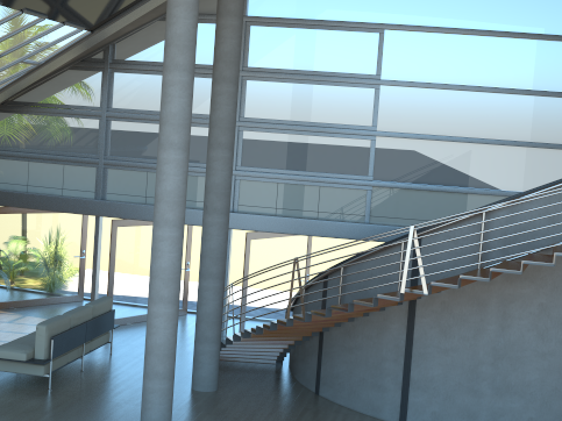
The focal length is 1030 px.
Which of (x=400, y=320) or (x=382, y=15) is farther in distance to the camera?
(x=382, y=15)

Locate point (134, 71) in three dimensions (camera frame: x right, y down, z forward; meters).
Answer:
(-2.68, -2.54, 18.84)

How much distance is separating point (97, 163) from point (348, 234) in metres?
4.88

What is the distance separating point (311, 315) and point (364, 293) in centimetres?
122

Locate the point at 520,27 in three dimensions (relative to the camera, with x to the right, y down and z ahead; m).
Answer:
(4.15, -3.17, 17.89)

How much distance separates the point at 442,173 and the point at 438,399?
5690 mm

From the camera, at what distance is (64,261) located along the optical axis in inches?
817

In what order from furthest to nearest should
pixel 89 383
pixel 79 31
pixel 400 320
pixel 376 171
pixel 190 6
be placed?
pixel 376 171, pixel 79 31, pixel 89 383, pixel 400 320, pixel 190 6

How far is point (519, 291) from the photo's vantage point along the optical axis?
12874mm

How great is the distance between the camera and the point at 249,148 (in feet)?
60.6

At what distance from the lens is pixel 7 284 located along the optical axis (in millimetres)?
19750

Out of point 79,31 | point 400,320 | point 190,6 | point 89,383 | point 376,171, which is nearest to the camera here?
point 190,6

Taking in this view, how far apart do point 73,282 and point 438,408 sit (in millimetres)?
9902

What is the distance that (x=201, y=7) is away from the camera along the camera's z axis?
60.6 feet

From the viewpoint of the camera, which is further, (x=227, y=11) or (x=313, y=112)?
(x=313, y=112)

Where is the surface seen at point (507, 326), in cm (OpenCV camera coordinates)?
(284, 145, 1294)

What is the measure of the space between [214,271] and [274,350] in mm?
2018

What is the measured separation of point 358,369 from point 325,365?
2.53ft

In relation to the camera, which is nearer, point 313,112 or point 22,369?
point 22,369

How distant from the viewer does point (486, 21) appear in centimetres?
1789

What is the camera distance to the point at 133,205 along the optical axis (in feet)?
61.3

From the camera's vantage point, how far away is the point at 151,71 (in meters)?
18.8

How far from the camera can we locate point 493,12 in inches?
704
